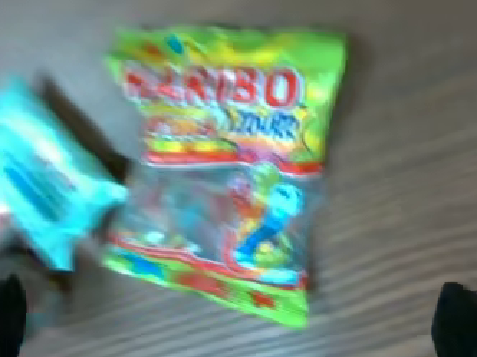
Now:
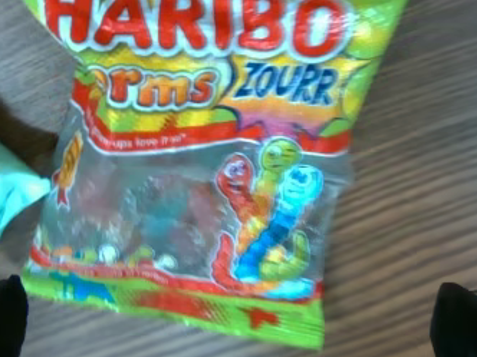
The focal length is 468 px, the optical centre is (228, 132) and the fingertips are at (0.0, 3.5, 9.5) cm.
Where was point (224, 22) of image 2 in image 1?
[222, 85]
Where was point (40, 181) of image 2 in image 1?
[120, 187]
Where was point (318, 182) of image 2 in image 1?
[299, 198]
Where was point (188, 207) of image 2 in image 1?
[207, 208]
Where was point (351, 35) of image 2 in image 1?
[304, 93]
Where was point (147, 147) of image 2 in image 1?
[177, 163]
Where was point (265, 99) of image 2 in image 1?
[250, 135]
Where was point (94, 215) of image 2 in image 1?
[149, 210]
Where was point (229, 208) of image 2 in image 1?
[234, 211]
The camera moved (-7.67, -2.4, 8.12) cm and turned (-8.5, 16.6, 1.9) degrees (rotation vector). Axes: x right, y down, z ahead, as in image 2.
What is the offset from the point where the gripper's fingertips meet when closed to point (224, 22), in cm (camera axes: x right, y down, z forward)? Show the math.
In image 1: (222, 85)
Lens distortion: small
Corrected for the turn = (222, 85) rotated by (8.5, -16.6, -1.9) degrees = (77, 11)
Shift in x = 77 - 224 = -147 px
Pixels from centre = 77 - 228 = -151 px
Depth = (focal length * move right - pixels from centre * move ahead) / shift = (468 * (-7.67) - (-151) * 8.12) / (-147) = (-3589.56 - (-1226.12)) / (-147) = -2363.44 / (-147) = 16.1 cm
Right of the camera = (x - centre x) * depth / focal length = (224 - 228) * 16.1 / 468 = -0.1 cm
Down from the camera = (y - centre y) * depth / focal length = (22 - 132) * 16.1 / 468 = -3.8 cm
From the fingertips = (right, down, depth) - fingertips = (-0.1, -3.8, 16.1) - (0.0, 3.5, 9.5) = (-0.1, -7.3, 6.6) cm
If I closed now, would that point be between the fingertips? no
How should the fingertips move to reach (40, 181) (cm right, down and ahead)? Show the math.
In image 1: (120, 187)
Lens distortion: small
Corrected for the turn = (120, 187) rotated by (8.5, -16.6, -1.9) degrees = (-35, 126)
Shift in x = -35 - 40 = -75 px
Pixels from centre = -35 - 228 = -263 px
Depth = (focal length * move right - pixels from centre * move ahead) / shift = (468 * (-7.67) - (-263) * 8.12) / (-75) = (-3589.56 - (-2135.56)) / (-75) = -1454 / (-75) = 19.4 cm
Right of the camera = (x - centre x) * depth / focal length = (40 - 228) * 19.4 / 468 = -7.8 cm
Down from the camera = (y - centre y) * depth / focal length = (181 - 132) * 19.4 / 468 = 2.0 cm
From the fingertips = (right, down, depth) - fingertips = (-7.8, 2.0, 19.4) - (0.0, 3.5, 9.5) = (-7.8, -1.5, 9.9) cm
If I closed now, would that point be between the fingertips? no
